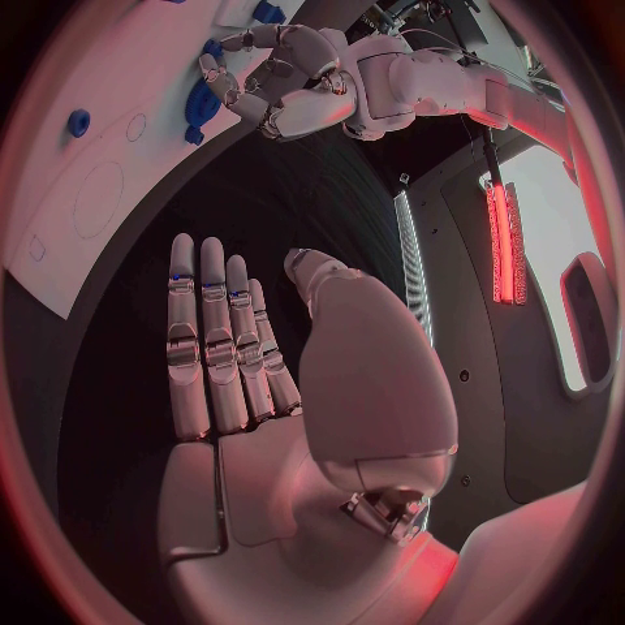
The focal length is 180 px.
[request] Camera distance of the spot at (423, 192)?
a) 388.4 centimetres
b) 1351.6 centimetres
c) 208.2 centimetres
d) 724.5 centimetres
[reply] c
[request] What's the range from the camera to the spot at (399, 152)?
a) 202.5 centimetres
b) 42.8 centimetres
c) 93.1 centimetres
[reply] a
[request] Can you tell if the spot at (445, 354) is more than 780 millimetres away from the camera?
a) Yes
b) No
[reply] a
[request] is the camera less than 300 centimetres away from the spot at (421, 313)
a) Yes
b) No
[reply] a
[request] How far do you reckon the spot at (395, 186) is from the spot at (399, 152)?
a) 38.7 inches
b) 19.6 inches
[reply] b
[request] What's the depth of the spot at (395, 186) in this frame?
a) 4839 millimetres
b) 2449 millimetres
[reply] b
